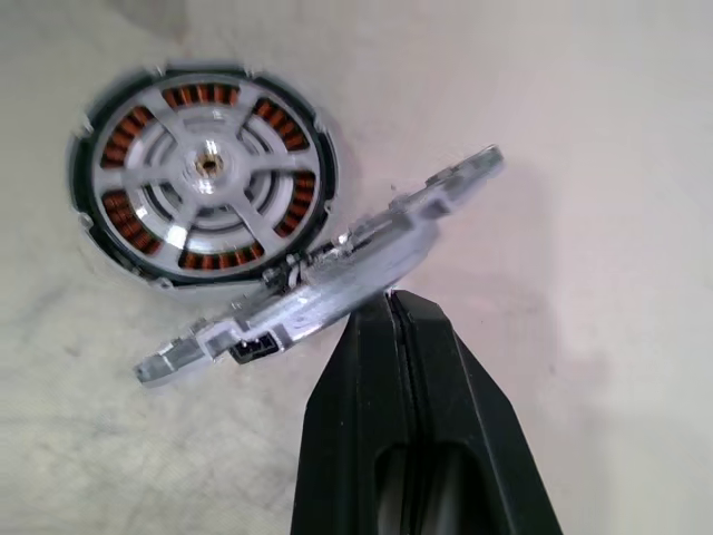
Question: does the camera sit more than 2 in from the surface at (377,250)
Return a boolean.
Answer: True

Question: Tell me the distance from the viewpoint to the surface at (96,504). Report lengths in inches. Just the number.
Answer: 5.8

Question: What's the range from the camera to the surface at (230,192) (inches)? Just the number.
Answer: 6.1

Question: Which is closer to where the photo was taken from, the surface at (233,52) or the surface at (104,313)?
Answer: surface at (104,313)

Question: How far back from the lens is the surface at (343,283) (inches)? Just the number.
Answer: 3.6

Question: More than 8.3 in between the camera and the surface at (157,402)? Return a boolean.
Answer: False

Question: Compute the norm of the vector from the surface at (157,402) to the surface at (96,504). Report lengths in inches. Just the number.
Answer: 1.4

